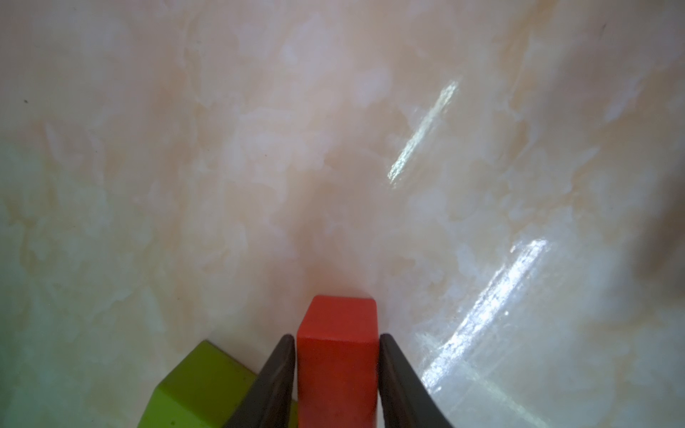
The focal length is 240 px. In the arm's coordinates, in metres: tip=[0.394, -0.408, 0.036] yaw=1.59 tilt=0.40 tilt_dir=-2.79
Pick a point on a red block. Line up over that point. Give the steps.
Red block: at (338, 355)
Where the gripper would land: (338, 345)
Gap right in the image ≈ 0.002 m
Gap up in the image ≈ 0.005 m, after correcting for the viewing angle (in raw pixels, the point is below the landing spot)
Image right, in the arm's axes = (cos(yaw), sin(yaw)) = (cos(1.59), sin(1.59)) = (-0.019, 1.000)
Image up, in the arm's axes = (-sin(yaw), cos(yaw)) = (-1.000, -0.019)
Move = gap right × image right + gap up × image up = 0.002 × (-0.019, 1.000) + 0.005 × (-1.000, -0.019) = (-0.005, 0.002) m
Goal = tip + move = (0.394, -0.408) + (-0.005, 0.002) = (0.389, -0.406) m
Length of the move = √((-0.005)² + 0.002²) = 0.005 m
Lined up before moving (within 0.02 m)? 0.005 < 0.02, so yes
